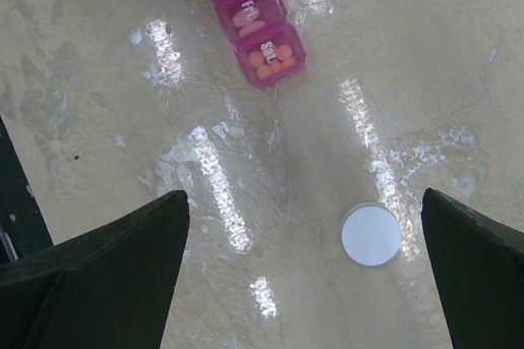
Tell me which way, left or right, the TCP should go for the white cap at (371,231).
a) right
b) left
a) right

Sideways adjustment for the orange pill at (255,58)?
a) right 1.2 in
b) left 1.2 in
b) left 1.2 in

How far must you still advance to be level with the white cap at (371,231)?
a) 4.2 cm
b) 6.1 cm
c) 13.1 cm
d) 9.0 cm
a) 4.2 cm

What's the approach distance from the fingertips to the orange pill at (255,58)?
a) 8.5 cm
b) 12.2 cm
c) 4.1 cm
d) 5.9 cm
b) 12.2 cm

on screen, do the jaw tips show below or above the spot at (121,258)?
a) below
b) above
b) above

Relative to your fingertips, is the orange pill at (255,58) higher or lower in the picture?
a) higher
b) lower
a) higher

